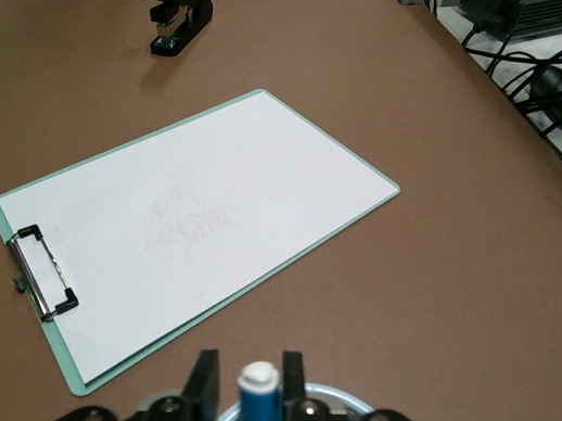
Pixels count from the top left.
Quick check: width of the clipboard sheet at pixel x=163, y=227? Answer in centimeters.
Approximately 27.9cm.
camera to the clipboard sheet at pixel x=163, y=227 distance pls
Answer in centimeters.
Its depth is about 35.5cm.
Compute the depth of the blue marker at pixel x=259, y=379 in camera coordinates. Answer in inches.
It's roughly 5.9in from the lens.
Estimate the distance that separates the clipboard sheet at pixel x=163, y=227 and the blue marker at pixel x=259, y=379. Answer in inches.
Close to 9.1in.
